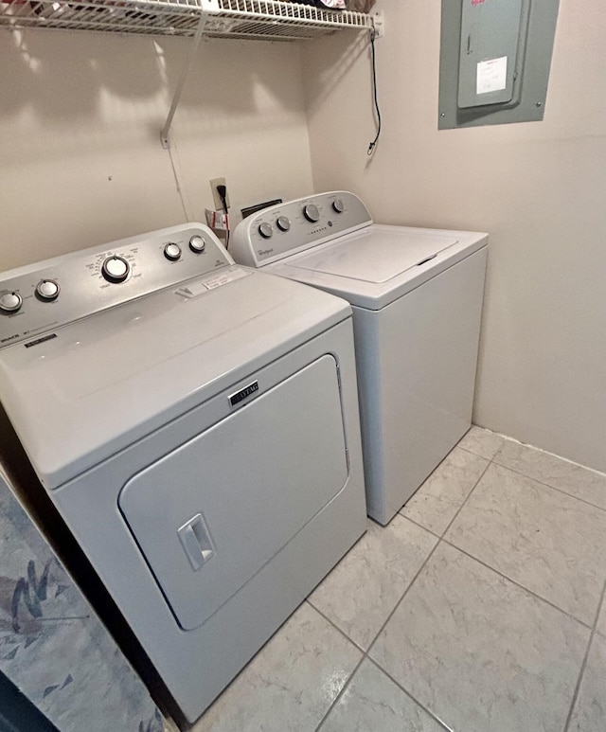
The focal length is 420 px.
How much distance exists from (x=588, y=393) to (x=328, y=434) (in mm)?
1017

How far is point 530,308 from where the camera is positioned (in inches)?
59.1

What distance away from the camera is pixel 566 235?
4.32ft

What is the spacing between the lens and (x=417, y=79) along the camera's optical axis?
1.41 metres

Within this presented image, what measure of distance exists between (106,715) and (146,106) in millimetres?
1679

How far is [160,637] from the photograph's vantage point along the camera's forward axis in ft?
2.94

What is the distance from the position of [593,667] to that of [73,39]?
2227 mm

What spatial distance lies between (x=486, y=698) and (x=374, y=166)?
1779 mm

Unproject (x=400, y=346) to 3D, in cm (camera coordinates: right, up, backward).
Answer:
(28, 6, -120)

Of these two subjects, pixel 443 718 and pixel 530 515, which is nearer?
pixel 443 718

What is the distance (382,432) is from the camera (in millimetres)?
1285

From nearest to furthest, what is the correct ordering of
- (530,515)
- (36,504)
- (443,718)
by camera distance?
1. (443,718)
2. (36,504)
3. (530,515)

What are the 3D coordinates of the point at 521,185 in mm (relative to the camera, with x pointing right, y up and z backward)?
(703, 583, -1339)

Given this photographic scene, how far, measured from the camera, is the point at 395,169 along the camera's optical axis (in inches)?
63.9

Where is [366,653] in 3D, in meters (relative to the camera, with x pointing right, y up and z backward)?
(0.18, -0.81, -1.18)

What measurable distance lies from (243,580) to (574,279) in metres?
1.36

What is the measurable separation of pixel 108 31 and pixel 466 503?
1.96 metres

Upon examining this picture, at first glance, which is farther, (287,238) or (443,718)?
(287,238)

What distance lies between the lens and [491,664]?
1116 mm

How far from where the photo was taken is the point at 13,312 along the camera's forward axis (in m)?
1.06

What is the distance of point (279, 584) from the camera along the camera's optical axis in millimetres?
1180

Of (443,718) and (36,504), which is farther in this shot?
(36,504)

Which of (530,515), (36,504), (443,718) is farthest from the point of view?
(530,515)
